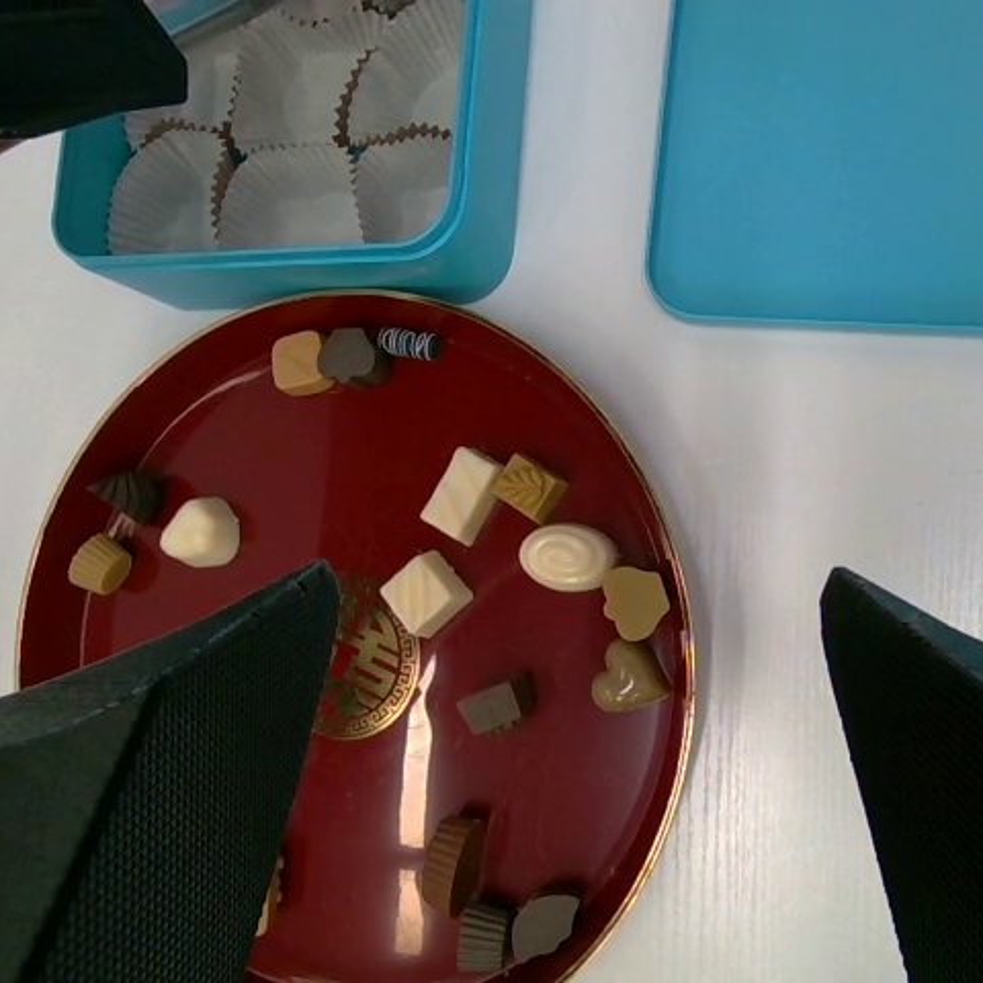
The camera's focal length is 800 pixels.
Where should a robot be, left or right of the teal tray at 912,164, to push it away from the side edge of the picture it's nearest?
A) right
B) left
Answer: A
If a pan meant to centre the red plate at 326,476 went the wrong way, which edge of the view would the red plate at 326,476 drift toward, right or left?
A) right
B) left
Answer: B
